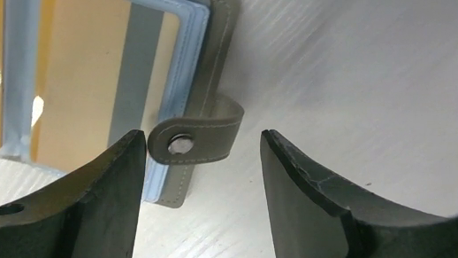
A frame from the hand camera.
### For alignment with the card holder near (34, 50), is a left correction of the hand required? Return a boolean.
true

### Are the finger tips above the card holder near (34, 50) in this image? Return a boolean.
False.

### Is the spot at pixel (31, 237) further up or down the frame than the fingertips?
The spot at pixel (31, 237) is further down in the frame.

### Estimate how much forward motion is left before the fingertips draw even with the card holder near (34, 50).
Around 31 mm forward.

